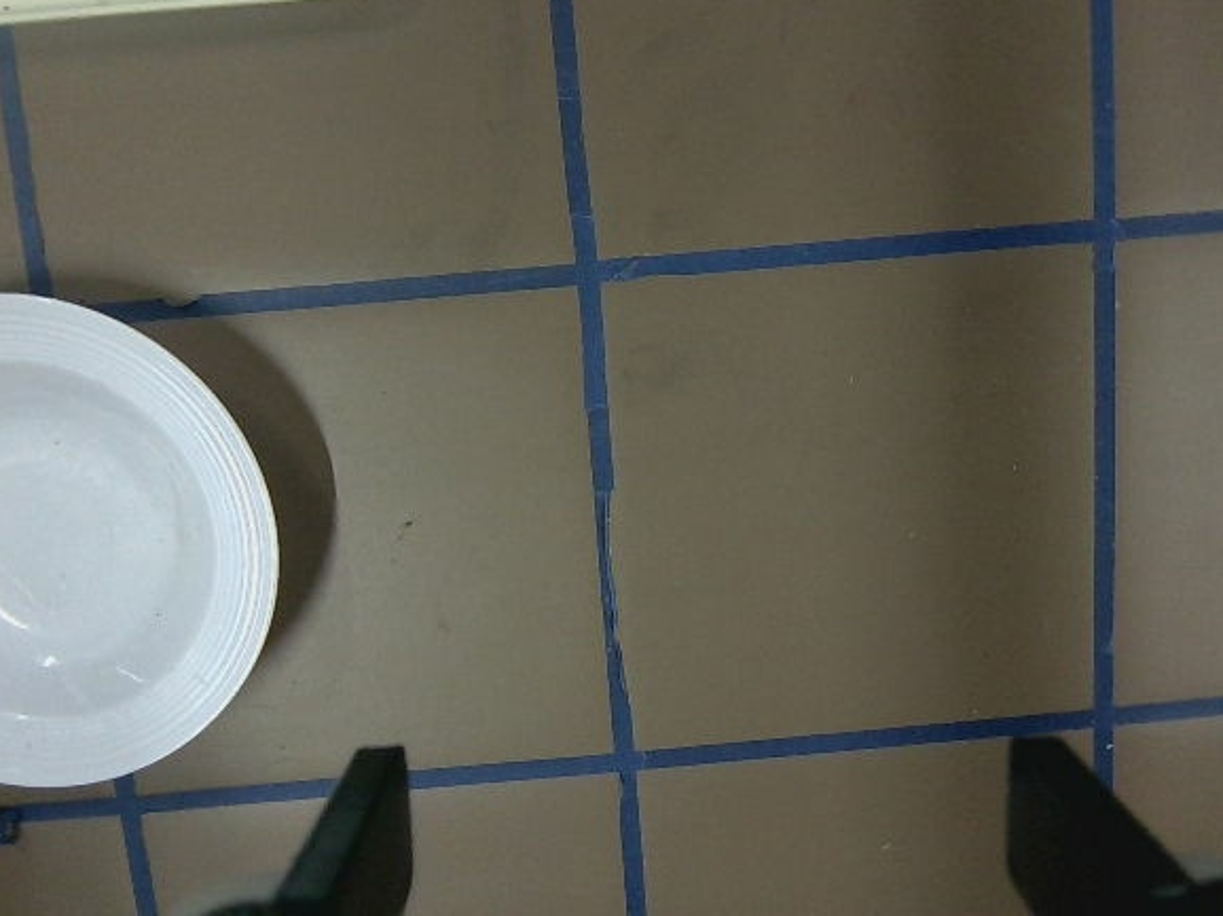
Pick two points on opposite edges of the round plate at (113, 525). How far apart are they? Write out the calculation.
Actual span: about 20.7 cm
Opposite edges: (112, 322), (112, 775)
Span in pixels = 775 - 322 = 453 px
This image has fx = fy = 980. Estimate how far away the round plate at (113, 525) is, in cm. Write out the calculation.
Distance from the camera = focal length * actual span / span in pixels = 980 * 20.7 / 453 = 44.8 cm
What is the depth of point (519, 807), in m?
0.49
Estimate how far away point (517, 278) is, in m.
0.45
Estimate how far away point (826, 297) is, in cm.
45.2
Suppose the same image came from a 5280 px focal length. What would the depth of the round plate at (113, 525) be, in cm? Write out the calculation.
Distance from the camera = focal length * actual span / span in pixels = 5280 * 20.7 / 453 = 241.3 cm
